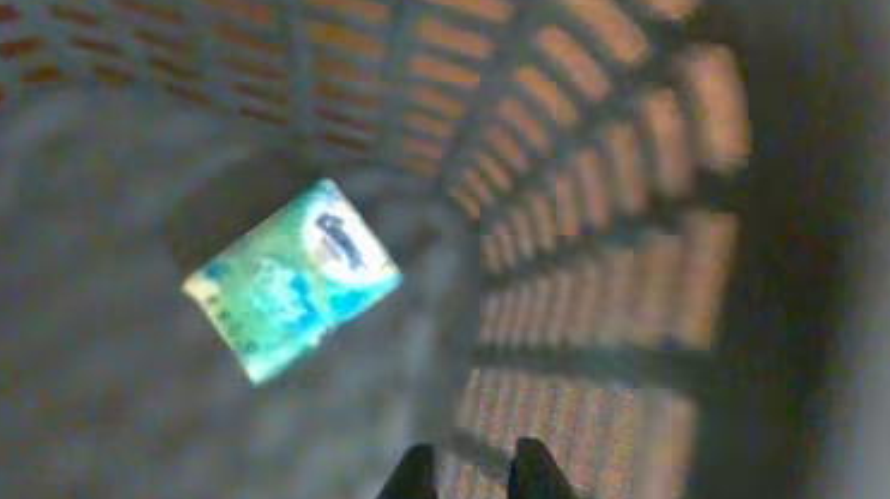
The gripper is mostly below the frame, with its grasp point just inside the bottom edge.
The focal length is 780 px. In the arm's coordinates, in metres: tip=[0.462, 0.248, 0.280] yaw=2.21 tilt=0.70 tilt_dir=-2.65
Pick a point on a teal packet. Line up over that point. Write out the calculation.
Teal packet: pixel (293, 281)
Where the gripper would land: (410, 418)
Error right in the picture: about -0.049 m
Error up in the picture: about 0.054 m
Picture right, in the arm's axes = (cos(yaw), sin(yaw)) = (cos(2.21), sin(2.21)) = (-0.597, 0.803)
Picture up, in the arm's axes = (-sin(yaw), cos(yaw)) = (-0.803, -0.597)
Move = error right * picture right + error up * picture up = -0.049 * (-0.597, 0.803) + 0.054 * (-0.803, -0.597) = (-0.014, -0.072) m
Goal = tip + move = (0.462, 0.248) + (-0.014, -0.072) = (0.448, 0.176) m
Length of the move = sqrt((-0.014)^2 + (-0.072)^2) = 0.073 m
Lined up already (within 0.02 m)? 0.073 >= 0.02, so no
